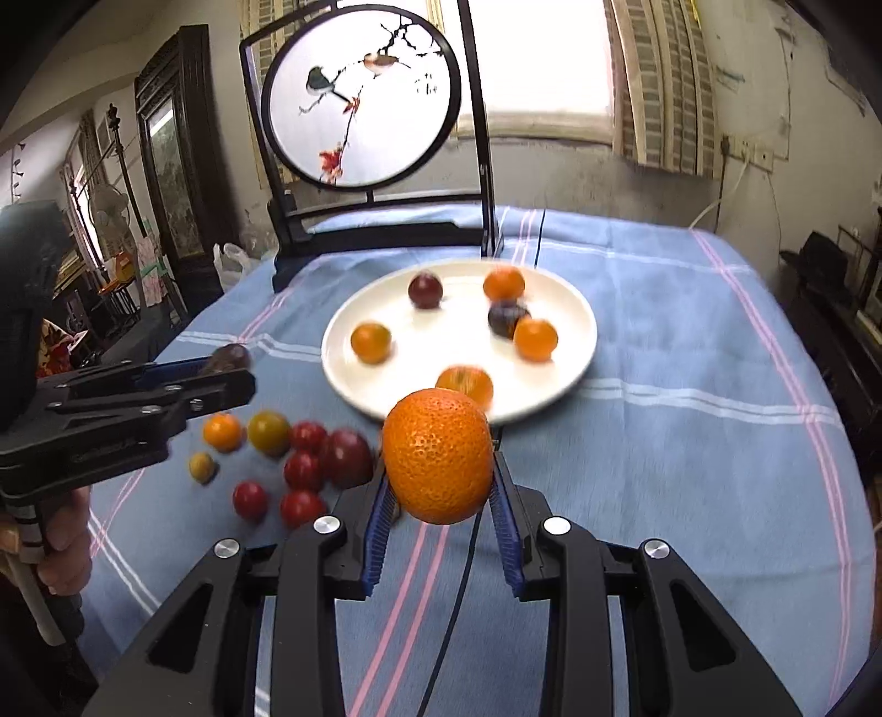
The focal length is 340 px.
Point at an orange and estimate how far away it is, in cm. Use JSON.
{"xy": [436, 432], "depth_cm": 9.5}
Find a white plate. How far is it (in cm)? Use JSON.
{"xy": [430, 342], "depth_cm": 33.4}
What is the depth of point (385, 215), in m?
0.669
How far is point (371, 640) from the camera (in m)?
0.149
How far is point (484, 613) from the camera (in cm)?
15.8
